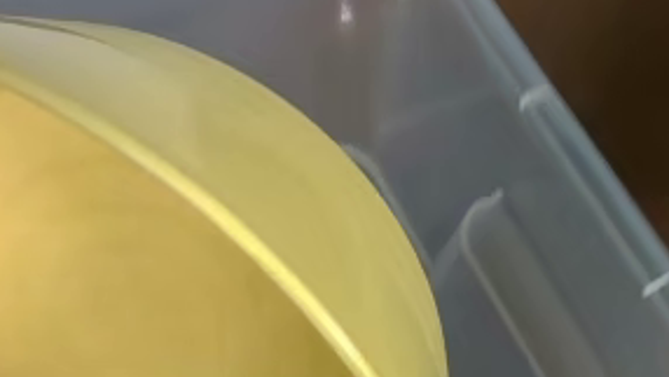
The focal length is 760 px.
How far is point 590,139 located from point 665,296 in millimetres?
75

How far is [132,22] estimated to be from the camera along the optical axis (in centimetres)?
20.5

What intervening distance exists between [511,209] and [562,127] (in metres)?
0.045

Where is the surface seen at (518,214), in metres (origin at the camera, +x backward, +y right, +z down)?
(-0.303, 0.075, 0.010)

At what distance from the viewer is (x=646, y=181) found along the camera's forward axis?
30.8cm

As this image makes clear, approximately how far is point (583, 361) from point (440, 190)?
87mm

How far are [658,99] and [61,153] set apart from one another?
27.7cm

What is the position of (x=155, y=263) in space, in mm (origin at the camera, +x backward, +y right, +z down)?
(-126, -27, 12)

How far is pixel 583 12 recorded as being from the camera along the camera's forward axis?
346 mm

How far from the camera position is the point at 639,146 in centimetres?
31.5

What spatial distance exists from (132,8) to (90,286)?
96 millimetres

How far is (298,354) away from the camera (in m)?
0.122

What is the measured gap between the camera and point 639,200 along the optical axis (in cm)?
30.5

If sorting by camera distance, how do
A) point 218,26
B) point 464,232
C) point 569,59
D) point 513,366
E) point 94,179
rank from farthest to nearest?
point 569,59 → point 464,232 → point 513,366 → point 218,26 → point 94,179

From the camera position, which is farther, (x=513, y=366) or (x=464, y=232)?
(x=464, y=232)

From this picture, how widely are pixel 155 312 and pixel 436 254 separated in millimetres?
182

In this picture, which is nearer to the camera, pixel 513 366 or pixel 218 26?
pixel 218 26

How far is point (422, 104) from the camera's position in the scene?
0.273 m

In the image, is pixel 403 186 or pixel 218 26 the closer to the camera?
pixel 218 26

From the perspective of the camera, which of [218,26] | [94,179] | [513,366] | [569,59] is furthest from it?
[569,59]

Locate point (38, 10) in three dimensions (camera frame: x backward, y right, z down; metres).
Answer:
(-0.193, -0.069, -0.043)

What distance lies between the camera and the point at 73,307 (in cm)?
13.2

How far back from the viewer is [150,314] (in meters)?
0.129
